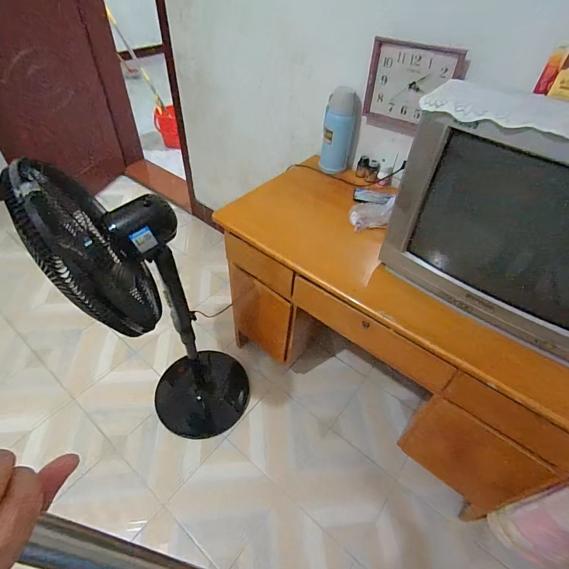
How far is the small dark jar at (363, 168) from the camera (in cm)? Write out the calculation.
Edge pixels: (366, 155), (358, 177)
Physical size: about 8.8 cm
Size in pixels = sqrt((366 - 358)^2 + (177 - 155)^2) = 23 px
Focal length: about 340 px
Depth = focal length * physical size / size in pixels = 340 * 8.8 / 23 = 130.1 cm
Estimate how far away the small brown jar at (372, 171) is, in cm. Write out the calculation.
Edge pixels: (375, 160), (369, 182)
Physical size: about 8.6 cm
Size in pixels = sqrt((375 - 369)^2 + (182 - 160)^2) = 23 px
Depth = focal length * physical size / size in pixels = 340 * 8.6 / 23 = 127.1 cm
